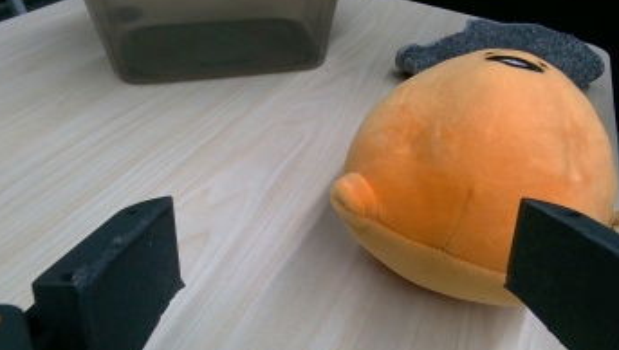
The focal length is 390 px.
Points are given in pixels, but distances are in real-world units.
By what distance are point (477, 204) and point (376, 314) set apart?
0.085 m

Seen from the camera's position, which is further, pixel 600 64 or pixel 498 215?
pixel 600 64

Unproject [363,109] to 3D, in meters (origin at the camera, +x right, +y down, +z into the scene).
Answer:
(0.047, -0.057, 0.339)

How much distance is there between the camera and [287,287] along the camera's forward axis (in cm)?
21.1

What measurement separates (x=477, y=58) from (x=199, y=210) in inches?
7.07

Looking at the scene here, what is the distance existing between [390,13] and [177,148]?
0.344m

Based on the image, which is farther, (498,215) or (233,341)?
(233,341)

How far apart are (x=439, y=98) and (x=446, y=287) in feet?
0.283

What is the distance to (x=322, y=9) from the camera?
341 millimetres

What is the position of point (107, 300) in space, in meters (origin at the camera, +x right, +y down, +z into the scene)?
(-0.035, 0.022, 0.066)

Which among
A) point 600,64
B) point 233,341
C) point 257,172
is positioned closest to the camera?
point 233,341

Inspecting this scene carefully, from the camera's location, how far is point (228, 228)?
0.780 ft

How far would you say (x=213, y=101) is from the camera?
1.099 feet

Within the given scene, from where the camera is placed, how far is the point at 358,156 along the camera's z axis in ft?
0.620

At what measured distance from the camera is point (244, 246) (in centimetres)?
22.9

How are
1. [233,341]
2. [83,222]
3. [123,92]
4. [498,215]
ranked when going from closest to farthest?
[498,215], [233,341], [83,222], [123,92]

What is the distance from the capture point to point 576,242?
0.078 meters

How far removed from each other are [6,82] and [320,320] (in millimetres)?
342

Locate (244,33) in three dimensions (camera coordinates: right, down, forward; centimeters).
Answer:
(-5.5, -12.0, 33.6)

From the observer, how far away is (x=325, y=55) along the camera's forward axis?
1.261ft

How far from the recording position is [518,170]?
0.506 feet

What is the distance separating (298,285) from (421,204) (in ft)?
0.285

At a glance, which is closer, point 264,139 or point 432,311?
point 432,311
